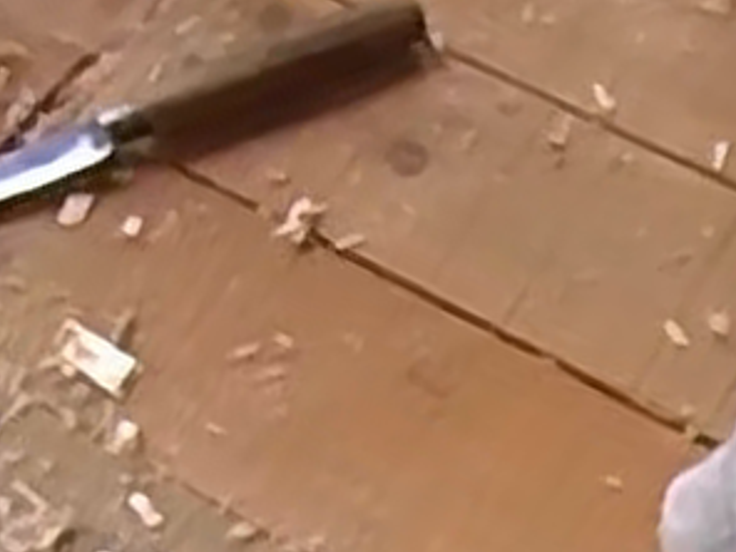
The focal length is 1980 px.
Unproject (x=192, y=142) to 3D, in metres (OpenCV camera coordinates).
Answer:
(-0.054, -0.042, 0.627)

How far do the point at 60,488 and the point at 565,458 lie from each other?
142 mm

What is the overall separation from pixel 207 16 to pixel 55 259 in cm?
10.0

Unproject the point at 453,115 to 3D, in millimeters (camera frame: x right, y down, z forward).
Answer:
(27, -51, 629)

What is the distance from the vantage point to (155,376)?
0.589 meters

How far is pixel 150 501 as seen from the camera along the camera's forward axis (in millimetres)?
565

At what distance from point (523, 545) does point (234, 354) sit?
0.343ft

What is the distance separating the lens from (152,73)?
0.644 m

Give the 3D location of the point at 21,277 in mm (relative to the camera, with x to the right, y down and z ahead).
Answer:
(-103, 0, 610)

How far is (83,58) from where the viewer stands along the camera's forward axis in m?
0.653

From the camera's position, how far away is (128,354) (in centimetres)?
59.4

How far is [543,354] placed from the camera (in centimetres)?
58.3

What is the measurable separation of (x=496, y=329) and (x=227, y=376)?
80 mm

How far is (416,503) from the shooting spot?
0.561 meters

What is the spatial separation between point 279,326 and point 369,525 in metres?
0.071

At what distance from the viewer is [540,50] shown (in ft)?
2.097

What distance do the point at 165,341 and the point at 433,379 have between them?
0.080 m

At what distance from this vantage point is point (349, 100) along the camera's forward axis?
0.631 meters
